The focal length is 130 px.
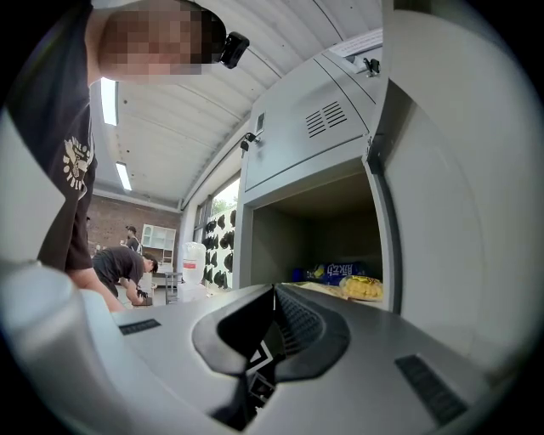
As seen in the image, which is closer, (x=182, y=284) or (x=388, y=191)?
(x=388, y=191)

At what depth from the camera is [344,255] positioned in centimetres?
45.1

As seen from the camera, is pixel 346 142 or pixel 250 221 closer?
pixel 346 142

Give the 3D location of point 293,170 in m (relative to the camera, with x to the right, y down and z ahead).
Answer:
(0.034, -0.083, 0.205)

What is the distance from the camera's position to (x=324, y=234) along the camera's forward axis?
52.5cm

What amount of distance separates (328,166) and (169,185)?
158.71 inches

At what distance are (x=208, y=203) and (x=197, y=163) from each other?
37.51 inches

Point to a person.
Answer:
(123, 268)

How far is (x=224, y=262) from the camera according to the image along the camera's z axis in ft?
6.073

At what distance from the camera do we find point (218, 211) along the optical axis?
7.864 feet

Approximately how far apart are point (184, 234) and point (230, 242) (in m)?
2.179

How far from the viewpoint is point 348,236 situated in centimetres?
45.4

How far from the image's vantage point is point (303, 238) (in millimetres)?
487

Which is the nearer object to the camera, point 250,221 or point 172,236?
point 250,221

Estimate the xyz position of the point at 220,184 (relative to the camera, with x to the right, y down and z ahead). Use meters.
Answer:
(-1.091, -0.724, 2.481)

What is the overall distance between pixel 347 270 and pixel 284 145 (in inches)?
13.34

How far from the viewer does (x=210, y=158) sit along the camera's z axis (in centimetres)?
208.7

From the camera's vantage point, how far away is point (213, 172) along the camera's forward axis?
2095mm
